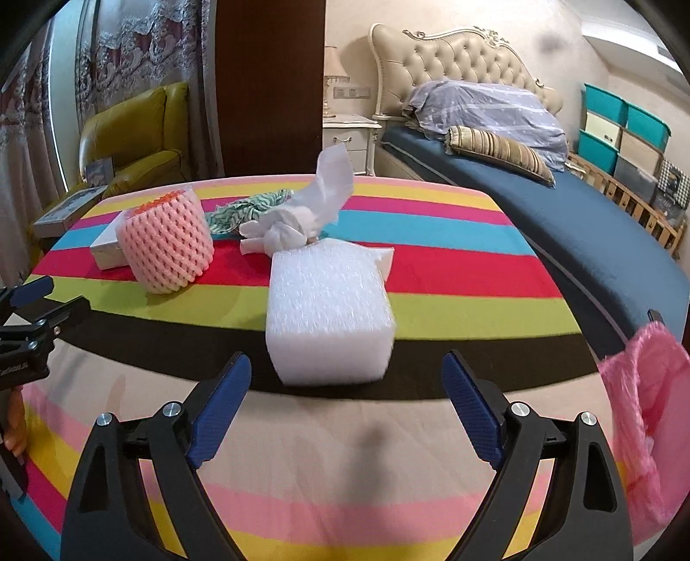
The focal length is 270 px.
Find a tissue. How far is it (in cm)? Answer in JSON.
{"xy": [298, 216], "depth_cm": 19.7}
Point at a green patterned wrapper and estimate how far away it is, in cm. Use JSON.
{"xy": [246, 209], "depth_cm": 23.7}
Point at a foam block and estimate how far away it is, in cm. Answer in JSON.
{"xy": [330, 315], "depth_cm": 12.1}
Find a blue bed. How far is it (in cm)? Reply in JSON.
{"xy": [561, 225], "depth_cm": 63.5}
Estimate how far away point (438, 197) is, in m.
0.346
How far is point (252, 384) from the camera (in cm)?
14.4
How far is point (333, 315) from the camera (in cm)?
12.1
